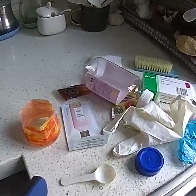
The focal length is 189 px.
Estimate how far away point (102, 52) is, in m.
0.47
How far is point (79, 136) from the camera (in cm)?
30.9
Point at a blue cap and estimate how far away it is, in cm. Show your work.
Location: (149, 161)
Endpoints: (140, 174), (157, 149)
Size in pixels = √((157 − 140)² + (174 − 149)²) = 30 px
Real size ≈ 4.8 cm
Distance from the camera = focal length × real size ÷ size in pixels = 189 × 4.8 ÷ 30 = 30.2 cm
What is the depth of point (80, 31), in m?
0.53
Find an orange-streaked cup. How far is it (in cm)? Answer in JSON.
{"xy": [39, 123], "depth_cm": 25.0}
